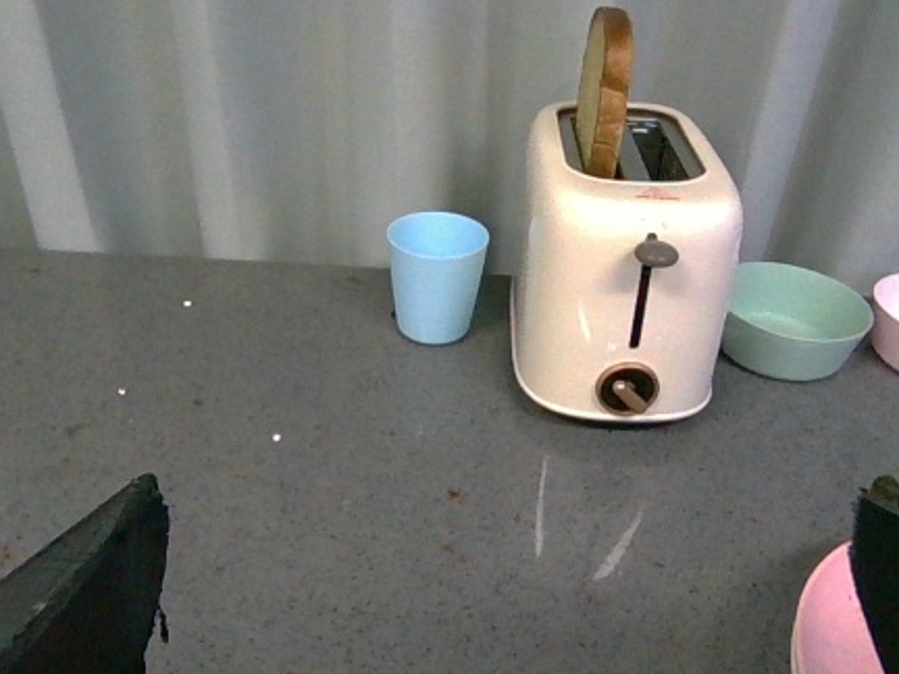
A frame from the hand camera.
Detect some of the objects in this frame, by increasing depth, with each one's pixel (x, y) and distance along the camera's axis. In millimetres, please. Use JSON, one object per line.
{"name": "cream toaster", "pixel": [623, 286], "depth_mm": 483}
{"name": "bread slice", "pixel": [608, 59], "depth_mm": 491}
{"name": "blue cup", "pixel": [438, 258], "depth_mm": 585}
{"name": "green bowl", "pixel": [783, 321], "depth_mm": 664}

